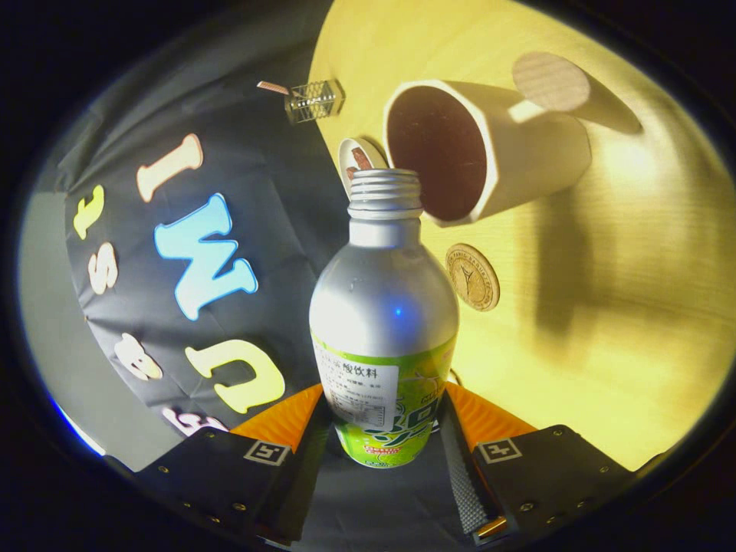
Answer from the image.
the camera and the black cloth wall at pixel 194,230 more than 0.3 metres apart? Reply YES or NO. YES
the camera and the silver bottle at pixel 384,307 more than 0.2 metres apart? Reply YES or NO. NO
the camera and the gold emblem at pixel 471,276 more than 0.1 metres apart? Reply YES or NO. YES
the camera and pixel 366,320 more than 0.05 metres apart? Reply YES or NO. YES
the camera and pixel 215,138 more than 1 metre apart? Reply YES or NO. NO
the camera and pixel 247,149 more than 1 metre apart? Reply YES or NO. NO
